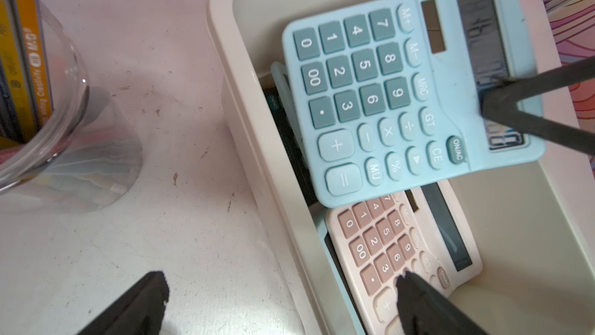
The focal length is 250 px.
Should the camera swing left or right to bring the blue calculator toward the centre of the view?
Right

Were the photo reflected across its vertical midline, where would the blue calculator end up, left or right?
Left

